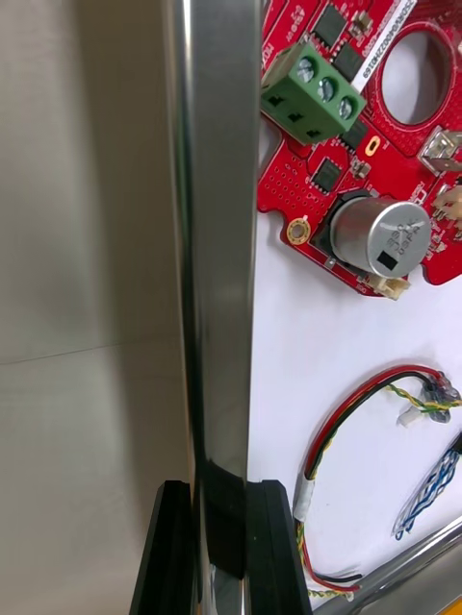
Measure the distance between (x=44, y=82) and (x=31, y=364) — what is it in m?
0.07

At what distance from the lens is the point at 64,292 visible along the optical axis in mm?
104

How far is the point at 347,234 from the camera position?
0.12 meters

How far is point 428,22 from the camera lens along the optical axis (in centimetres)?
10.7

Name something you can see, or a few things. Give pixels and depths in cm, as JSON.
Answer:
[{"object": "round red circuit board", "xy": [366, 144], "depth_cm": 11.8}]

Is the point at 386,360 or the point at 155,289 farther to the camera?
the point at 386,360

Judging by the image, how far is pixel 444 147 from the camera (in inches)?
4.95

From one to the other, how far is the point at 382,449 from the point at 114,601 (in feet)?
0.49

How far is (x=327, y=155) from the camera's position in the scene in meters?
0.12

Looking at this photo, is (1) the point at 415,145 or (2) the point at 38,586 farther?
(2) the point at 38,586

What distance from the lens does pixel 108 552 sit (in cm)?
15.6

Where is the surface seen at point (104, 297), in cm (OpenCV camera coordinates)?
(-3.4, -0.3, 10.9)

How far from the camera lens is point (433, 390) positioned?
192 millimetres

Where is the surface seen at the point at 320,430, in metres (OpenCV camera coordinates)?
(0.045, 0.057, 0.175)

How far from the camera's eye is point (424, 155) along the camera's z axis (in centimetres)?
12.6

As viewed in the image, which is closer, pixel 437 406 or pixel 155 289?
pixel 155 289

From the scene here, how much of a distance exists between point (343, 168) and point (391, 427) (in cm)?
13.9

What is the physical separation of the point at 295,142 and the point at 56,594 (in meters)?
0.20
